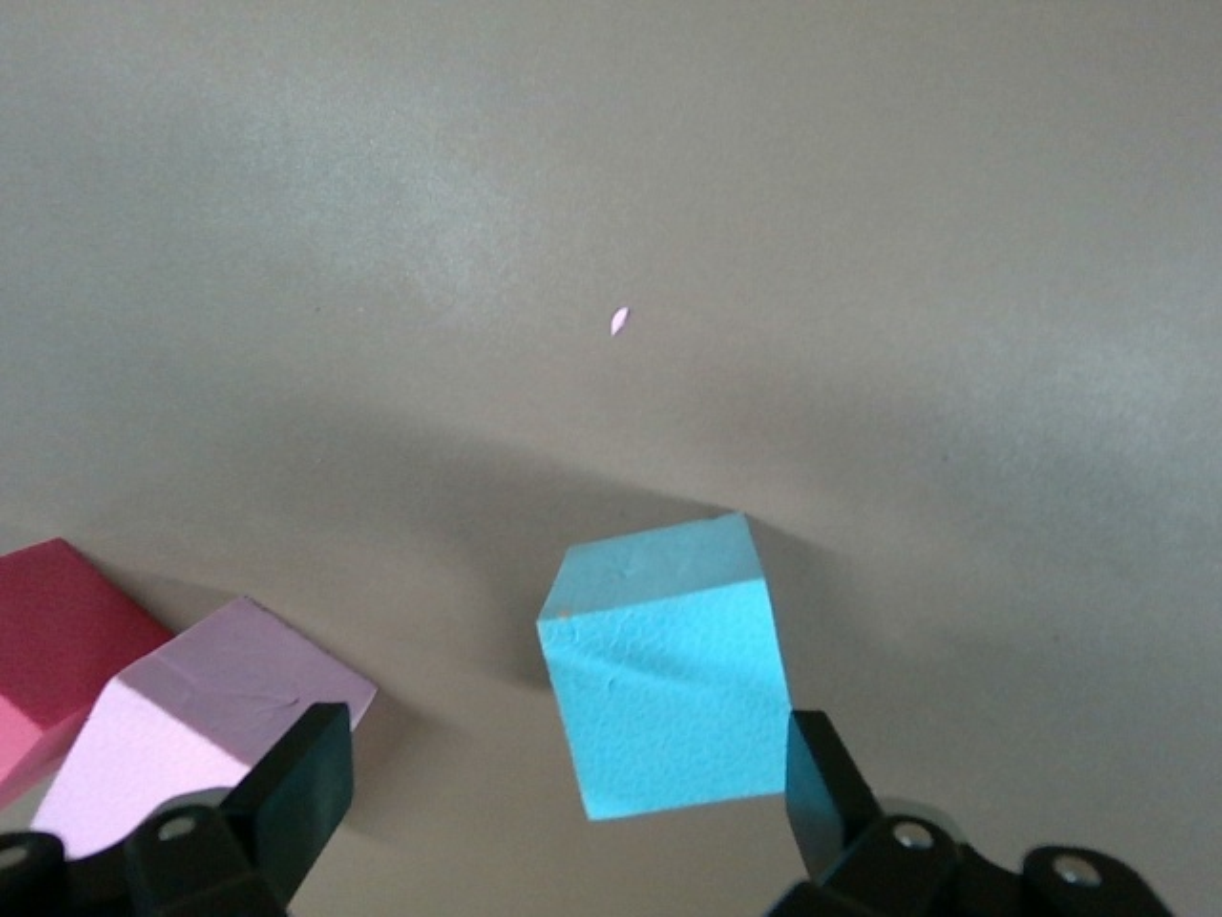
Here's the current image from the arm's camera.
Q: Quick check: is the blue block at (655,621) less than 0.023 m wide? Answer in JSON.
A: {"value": false}
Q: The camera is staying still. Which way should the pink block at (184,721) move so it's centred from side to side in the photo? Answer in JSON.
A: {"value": "right"}
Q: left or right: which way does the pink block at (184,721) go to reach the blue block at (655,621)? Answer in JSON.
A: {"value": "right"}
